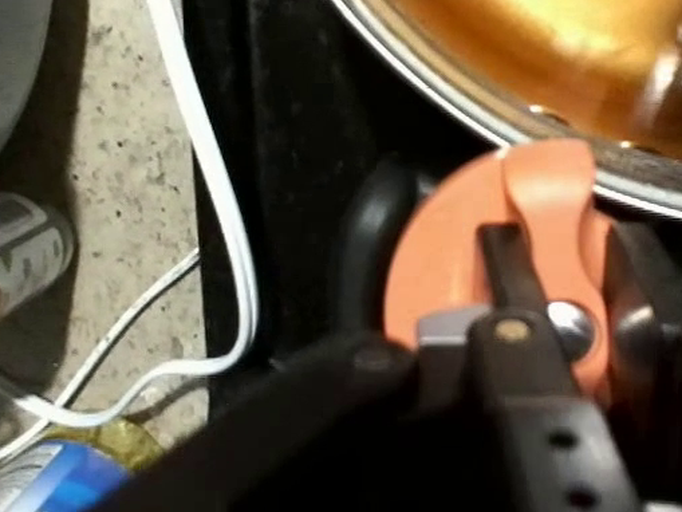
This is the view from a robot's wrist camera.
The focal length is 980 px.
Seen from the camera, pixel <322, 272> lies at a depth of 34.7 cm.
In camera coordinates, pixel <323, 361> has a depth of 12.1 cm.
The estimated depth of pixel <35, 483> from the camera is 37.2 cm.
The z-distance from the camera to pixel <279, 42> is 33.0 cm.
